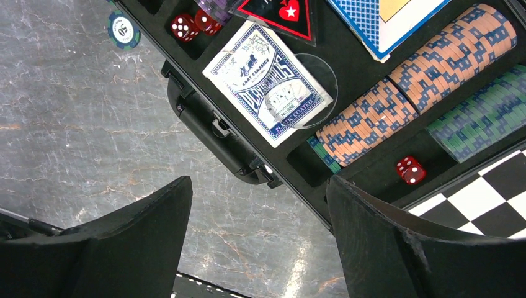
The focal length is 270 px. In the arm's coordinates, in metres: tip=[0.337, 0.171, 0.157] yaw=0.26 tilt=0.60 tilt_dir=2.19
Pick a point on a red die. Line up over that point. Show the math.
Red die: at (207, 24)
Spot straight below the gripper: (283, 136)
Error right in the image ~ -0.069 m
Error up in the image ~ 0.091 m
Image right, in the arm's axes = (cos(yaw), sin(yaw)) = (cos(0.26), sin(0.26)) = (0.966, 0.257)
Image up, in the arm's axes = (-sin(yaw), cos(yaw)) = (-0.257, 0.966)
Move = error right * image right + error up * image up = -0.069 * (0.966, 0.257) + 0.091 * (-0.257, 0.966) = (-0.090, 0.070) m
Target = tip + move = (0.337, 0.171) + (-0.090, 0.070) = (0.247, 0.241) m
Distance to move = sqrt((-0.090)**2 + 0.070**2) = 0.114 m
Lined up before moving (within 0.02 m)? 0.114 >= 0.02, so no
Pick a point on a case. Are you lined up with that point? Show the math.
Case: at (287, 164)
Spot straight below the gripper: (283, 136)
Error right in the image ~ 0.003 m
Error up in the image ~ -0.029 m
Image right, in the arm's axes = (cos(yaw), sin(yaw)) = (cos(0.26), sin(0.26)) = (0.966, 0.257)
Image up, in the arm's axes = (-sin(yaw), cos(yaw)) = (-0.257, 0.966)
Move = error right * image right + error up * image up = 0.003 * (0.966, 0.257) + (-0.029) * (-0.257, 0.966) = (0.010, -0.027) m
Target = tip + move = (0.337, 0.171) + (0.010, -0.027) = (0.347, 0.144) m
Distance to move = sqrt(0.010**2 + (-0.027)**2) = 0.029 m
Lined up (within 0.02 m)? 0.029 >= 0.02, so no
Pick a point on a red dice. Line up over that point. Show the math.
Red dice: at (411, 172)
Spot straight below the gripper: (283, 136)
Error right in the image ~ 0.109 m
Error up in the image ~ -0.029 m
Image right, in the arm's axes = (cos(yaw), sin(yaw)) = (cos(0.26), sin(0.26)) = (0.966, 0.257)
Image up, in the arm's axes = (-sin(yaw), cos(yaw)) = (-0.257, 0.966)
Move = error right * image right + error up * image up = 0.109 * (0.966, 0.257) + (-0.029) * (-0.257, 0.966) = (0.113, 0.000) m
Target = tip + move = (0.337, 0.171) + (0.113, 0.000) = (0.450, 0.171) m
Distance to move = sqrt(0.113**2 + 0.000**2) = 0.113 m
Lined up before moving (within 0.02 m)? 0.113 >= 0.02, so no
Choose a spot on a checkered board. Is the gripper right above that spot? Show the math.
Checkered board: at (479, 207)
Spot straight below the gripper: (283, 136)
Error right in the image ~ 0.194 m
Error up in the image ~ -0.080 m
Image right, in the arm's axes = (cos(yaw), sin(yaw)) = (cos(0.26), sin(0.26)) = (0.966, 0.257)
Image up, in the arm's axes = (-sin(yaw), cos(yaw)) = (-0.257, 0.966)
Move = error right * image right + error up * image up = 0.194 * (0.966, 0.257) + (-0.080) * (-0.257, 0.966) = (0.208, -0.027) m
Target = tip + move = (0.337, 0.171) + (0.208, -0.027) = (0.545, 0.144) m
Distance to move = sqrt(0.208**2 + (-0.027)**2) = 0.210 m
Lined up (within 0.02 m)? 0.210 >= 0.02, so no
